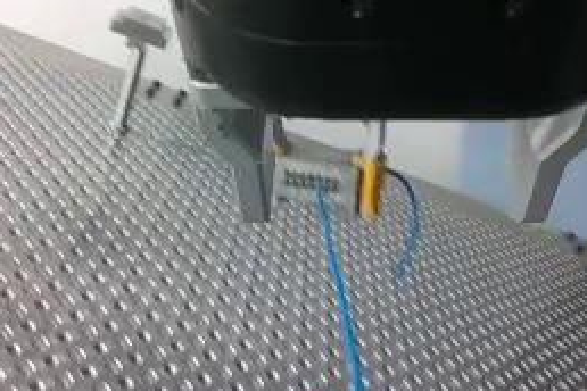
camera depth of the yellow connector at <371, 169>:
33.4 cm
